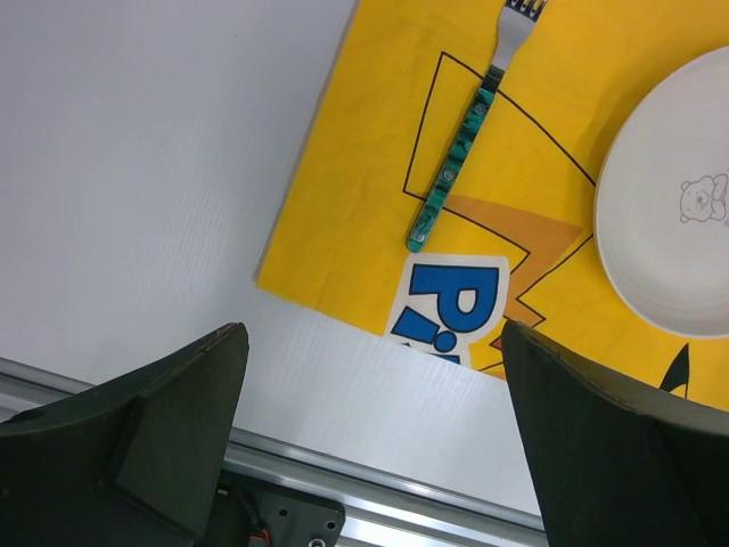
How much left-right adjustment before the fingers are lined up with the fork handle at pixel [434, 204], in cm? Positive means right.

+4.1

Would you say the yellow cloth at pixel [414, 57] is left or right of the gripper?

right

How far do the fingertips need to slide left or right to match up with the plate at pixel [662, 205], in cm? Count right as positive.

+20.8

Where along the depth axis is the fork handle, counting from the camera, in cm?

30.2

